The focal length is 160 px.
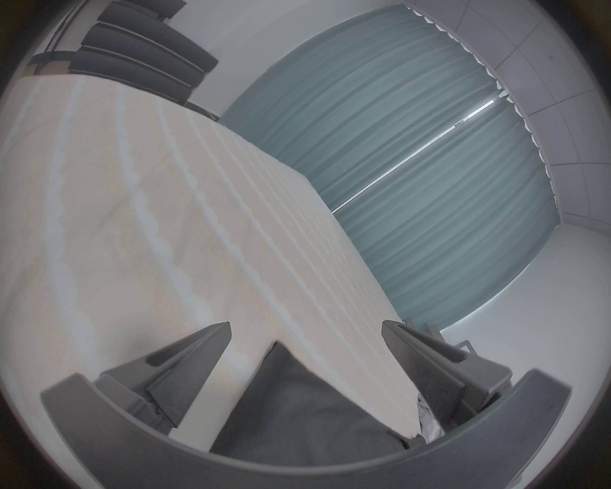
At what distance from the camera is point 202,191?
18.7 centimetres

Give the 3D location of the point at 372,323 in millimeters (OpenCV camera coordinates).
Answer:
(208, 239, 449)

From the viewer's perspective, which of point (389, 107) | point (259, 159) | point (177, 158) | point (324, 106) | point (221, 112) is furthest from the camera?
point (221, 112)

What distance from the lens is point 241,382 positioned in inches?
3.89

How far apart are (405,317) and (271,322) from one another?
1.796m

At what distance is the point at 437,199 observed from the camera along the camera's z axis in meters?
1.126

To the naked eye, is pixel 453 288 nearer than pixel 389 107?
No

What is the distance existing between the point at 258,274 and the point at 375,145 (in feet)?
4.826

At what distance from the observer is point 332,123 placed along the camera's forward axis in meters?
1.239

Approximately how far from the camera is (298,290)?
0.242 metres

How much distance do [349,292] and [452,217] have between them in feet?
4.507

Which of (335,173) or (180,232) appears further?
(335,173)

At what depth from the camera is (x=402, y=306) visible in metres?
1.419

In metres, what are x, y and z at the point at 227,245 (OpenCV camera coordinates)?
(-0.086, 0.001, 0.176)

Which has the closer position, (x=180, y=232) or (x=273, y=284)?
(x=180, y=232)

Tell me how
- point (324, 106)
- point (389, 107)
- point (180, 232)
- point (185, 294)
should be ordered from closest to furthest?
point (185, 294) → point (180, 232) → point (389, 107) → point (324, 106)

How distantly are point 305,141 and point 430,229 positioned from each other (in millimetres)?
1341

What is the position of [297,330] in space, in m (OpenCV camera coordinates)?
(-0.008, 0.104, 0.186)

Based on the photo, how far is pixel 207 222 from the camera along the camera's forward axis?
168 millimetres

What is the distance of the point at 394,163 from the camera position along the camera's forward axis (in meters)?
1.173

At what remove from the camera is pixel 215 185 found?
21.8 cm
